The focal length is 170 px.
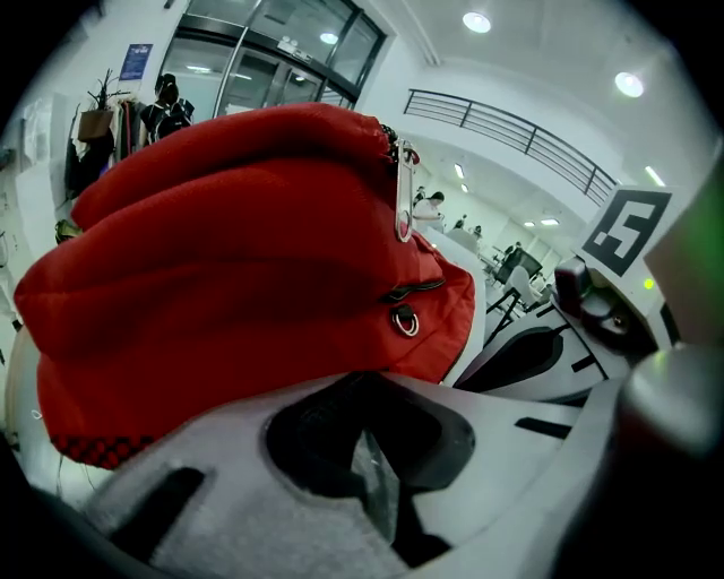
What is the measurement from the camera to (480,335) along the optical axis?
0.725 feet

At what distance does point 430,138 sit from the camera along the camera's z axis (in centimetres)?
291.5

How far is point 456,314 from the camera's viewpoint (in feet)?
0.625

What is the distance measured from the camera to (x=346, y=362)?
9.7 centimetres

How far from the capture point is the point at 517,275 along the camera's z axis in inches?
47.63

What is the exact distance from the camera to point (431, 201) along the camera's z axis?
7.862 feet

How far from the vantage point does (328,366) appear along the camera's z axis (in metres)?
0.095

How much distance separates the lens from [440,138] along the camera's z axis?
279.7cm
